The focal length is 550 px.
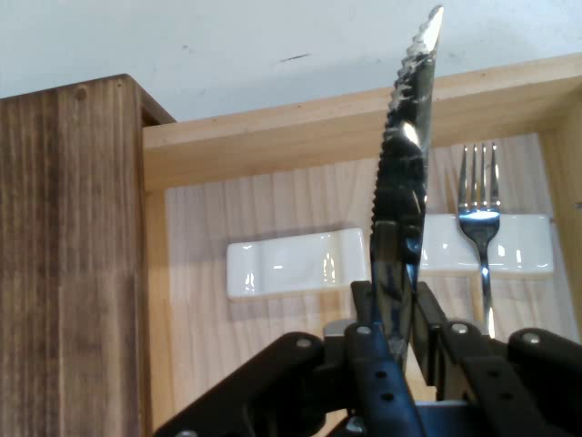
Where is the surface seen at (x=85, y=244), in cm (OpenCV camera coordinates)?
(-12.6, 1.6, 33.8)

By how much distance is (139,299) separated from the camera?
32.6 cm

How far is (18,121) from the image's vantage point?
367mm

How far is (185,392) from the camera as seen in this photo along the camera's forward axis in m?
0.417

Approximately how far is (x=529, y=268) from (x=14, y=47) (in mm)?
522

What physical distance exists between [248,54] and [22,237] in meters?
0.259

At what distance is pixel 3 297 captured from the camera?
34.0 cm

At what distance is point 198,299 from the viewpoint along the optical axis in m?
0.430

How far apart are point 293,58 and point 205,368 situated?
27.5 cm

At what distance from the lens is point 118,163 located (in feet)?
1.141

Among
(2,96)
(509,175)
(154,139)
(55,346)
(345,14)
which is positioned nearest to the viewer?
(55,346)

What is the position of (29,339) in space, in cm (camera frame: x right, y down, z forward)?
(-15.6, 7.2, 33.0)

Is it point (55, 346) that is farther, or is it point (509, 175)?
point (509, 175)

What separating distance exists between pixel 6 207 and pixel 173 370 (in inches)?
6.59

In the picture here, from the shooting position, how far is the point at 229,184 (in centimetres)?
44.6

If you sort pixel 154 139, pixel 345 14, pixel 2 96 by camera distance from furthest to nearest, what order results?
pixel 2 96 → pixel 345 14 → pixel 154 139

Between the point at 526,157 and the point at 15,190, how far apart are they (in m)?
0.355

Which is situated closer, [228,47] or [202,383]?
[202,383]

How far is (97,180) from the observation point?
0.347 metres

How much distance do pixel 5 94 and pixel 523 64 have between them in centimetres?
47.5

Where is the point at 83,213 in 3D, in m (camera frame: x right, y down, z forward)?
(-0.129, -0.003, 0.343)

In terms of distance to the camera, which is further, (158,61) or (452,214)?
(158,61)

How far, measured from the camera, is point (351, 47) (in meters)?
0.483
